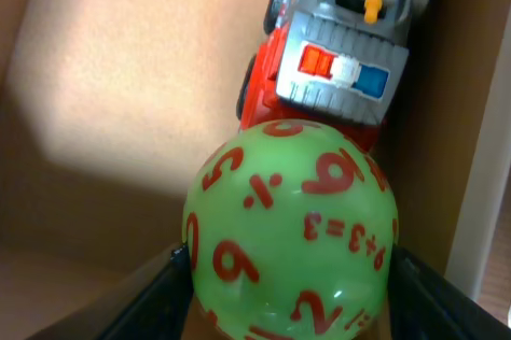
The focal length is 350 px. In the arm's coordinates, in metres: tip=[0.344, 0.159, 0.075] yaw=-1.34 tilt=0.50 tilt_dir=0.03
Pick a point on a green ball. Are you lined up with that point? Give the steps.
Green ball: pixel (289, 214)
Going straight down, the gripper lands at: (287, 272)
Gap right in the image ≈ -0.002 m
Gap up in the image ≈ 0.019 m
Image right, in the arm's axes = (cos(yaw), sin(yaw)) = (cos(-1.34), sin(-1.34)) = (0.229, -0.973)
Image up, in the arm's axes = (-sin(yaw), cos(yaw)) = (0.973, 0.229)
Move = gap right · image right + gap up · image up = -0.002 · (0.229, -0.973) + 0.019 · (0.973, 0.229) = (0.018, 0.006) m
Goal = tip + move = (0.344, 0.159) + (0.018, 0.006) = (0.362, 0.165) m
Distance to move = √(0.018² + 0.006²) = 0.019 m
Lined up (within 0.02 m)? 0.019 < 0.02, so yes
